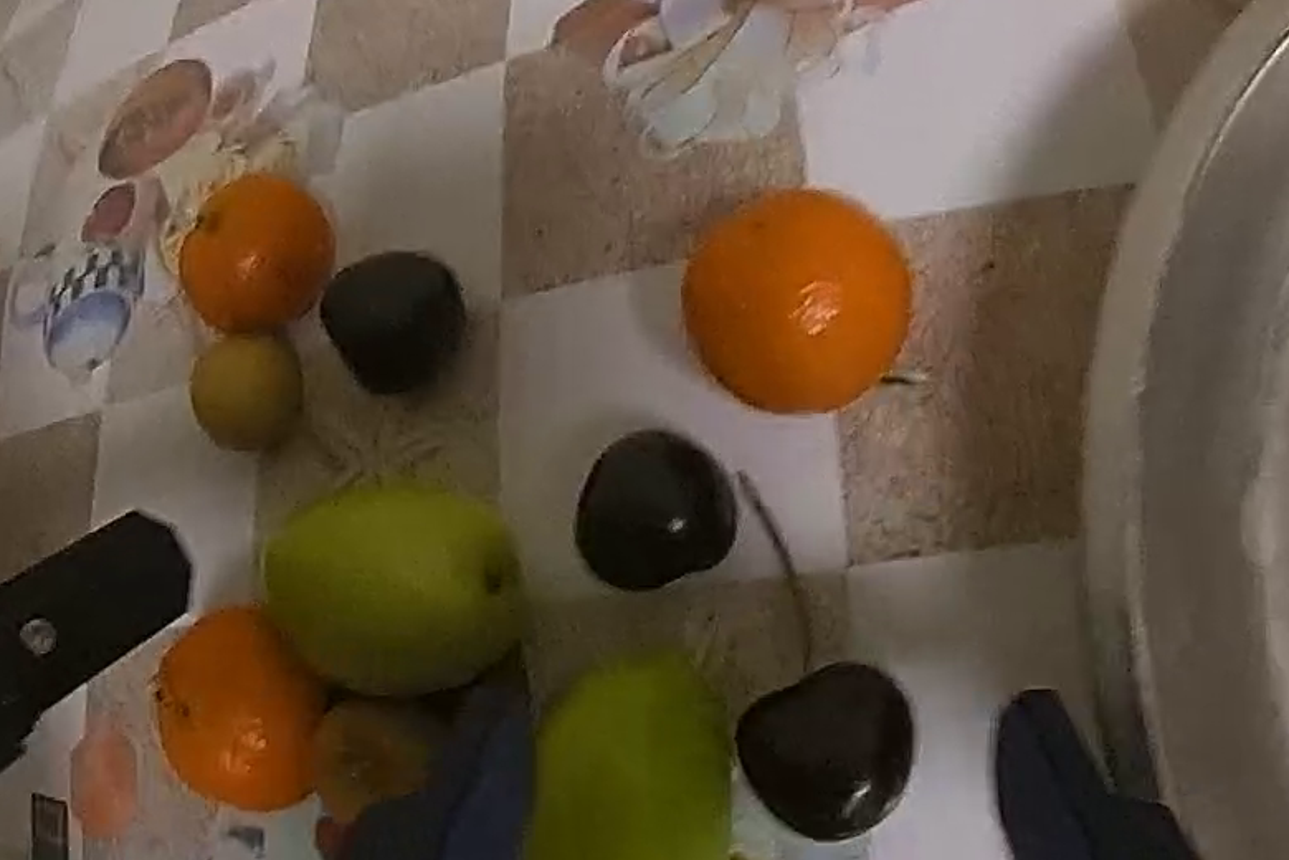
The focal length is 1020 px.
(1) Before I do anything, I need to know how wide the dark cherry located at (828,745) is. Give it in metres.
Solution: Approximately 0.026 m
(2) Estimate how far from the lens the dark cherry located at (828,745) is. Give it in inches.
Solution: Approximately 5.6 in
